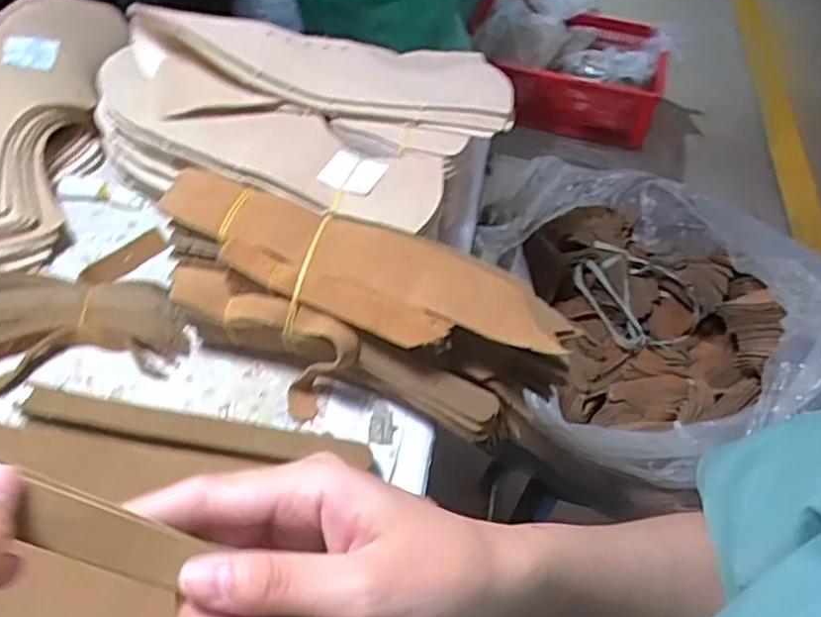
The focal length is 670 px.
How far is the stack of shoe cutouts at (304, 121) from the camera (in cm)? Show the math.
Opposite edges: (100, 68), (510, 127)
True span ~ 28.6 cm
Apparent span = sqrt((510 - 100)**2 + (127 - 68)**2) = 414 px
Distance = focal length * true span / apparent span = 670 * 28.6 / 414 = 46.3 cm
